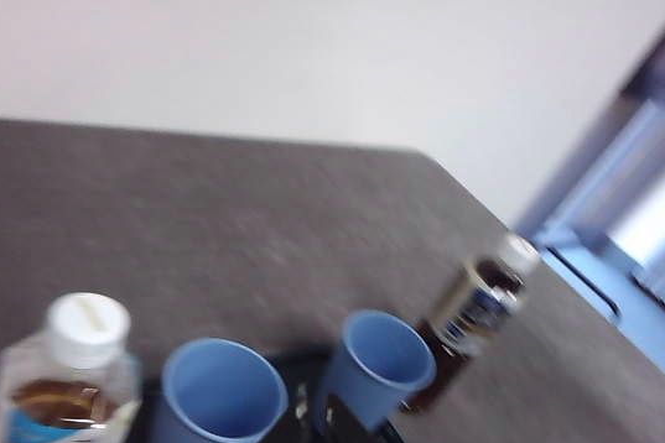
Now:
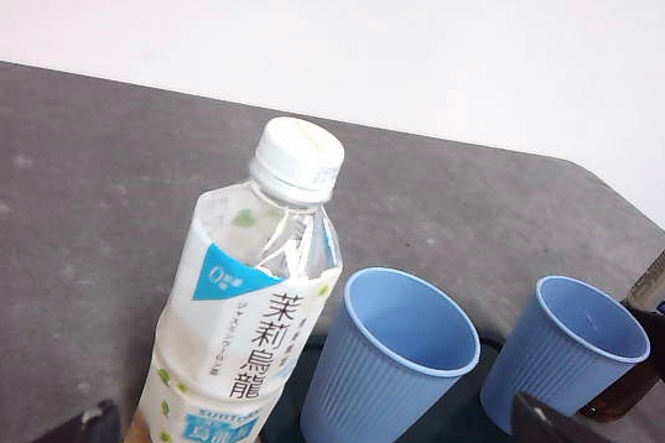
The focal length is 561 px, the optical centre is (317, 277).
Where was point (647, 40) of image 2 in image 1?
[475, 41]
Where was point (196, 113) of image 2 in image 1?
[35, 141]
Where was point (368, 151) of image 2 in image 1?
[222, 167]
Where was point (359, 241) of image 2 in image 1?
[209, 271]
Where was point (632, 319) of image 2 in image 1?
[422, 344]
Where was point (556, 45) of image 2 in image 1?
[393, 51]
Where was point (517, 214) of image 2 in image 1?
[361, 217]
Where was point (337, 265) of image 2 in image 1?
[132, 396]
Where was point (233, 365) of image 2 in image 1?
out of view
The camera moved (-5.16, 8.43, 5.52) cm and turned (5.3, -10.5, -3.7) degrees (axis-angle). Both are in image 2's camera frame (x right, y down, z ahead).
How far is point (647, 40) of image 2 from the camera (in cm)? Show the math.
Same point in image 1: (475, 41)
Lens distortion: small
With the camera's turn undone = (475, 41) rotated by (-5.3, 10.5, 3.7) degrees = (600, 100)
Disparity in y = 100 - 40 = 60 px
Pixels from centre = 100 - 277 = -177 px
Depth = (focal length * move down - pixels from centre * move ahead) / disparity = (561 * 8.43 - (-177) * 5.52) / 60 = (4729.23 - (-977.04)) / 60 = 5706.27 / 60 = 95.1 cm
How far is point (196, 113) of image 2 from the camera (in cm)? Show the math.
Same point in image 1: (35, 141)
Lens distortion: small
With the camera's turn undone = (35, 141) rotated by (-5.3, 10.5, 3.7) degrees = (165, 189)
Disparity in y = 189 - 113 = 76 px
Pixels from centre = 189 - 277 = -88 px
Depth = (focal length * move down - pixels from centre * move ahead) / disparity = (561 * 8.43 - (-88) * 5.52) / 76 = (4729.23 - (-485.76)) / 76 = 5214.99 / 76 = 68.6 cm
